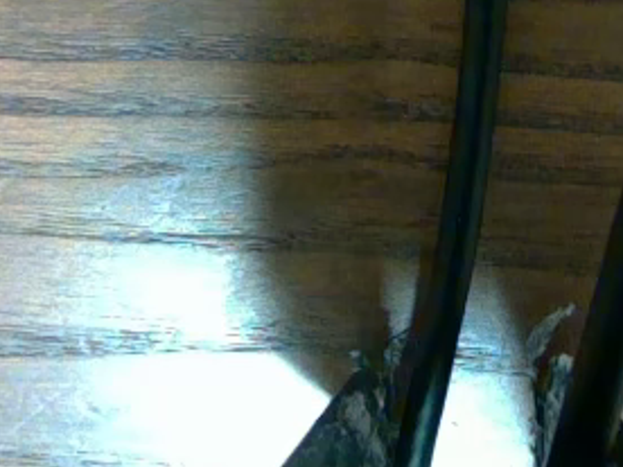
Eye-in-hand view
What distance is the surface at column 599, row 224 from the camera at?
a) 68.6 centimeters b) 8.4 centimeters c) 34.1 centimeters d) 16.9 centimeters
b
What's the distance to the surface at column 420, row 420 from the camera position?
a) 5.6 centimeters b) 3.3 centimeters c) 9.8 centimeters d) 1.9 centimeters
c
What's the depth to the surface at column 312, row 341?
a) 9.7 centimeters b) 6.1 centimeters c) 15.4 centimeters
a
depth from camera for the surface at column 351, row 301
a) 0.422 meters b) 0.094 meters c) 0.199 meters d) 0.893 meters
b
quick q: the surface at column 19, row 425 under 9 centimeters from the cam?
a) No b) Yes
a
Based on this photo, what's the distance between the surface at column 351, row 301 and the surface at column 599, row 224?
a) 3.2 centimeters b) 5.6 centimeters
a
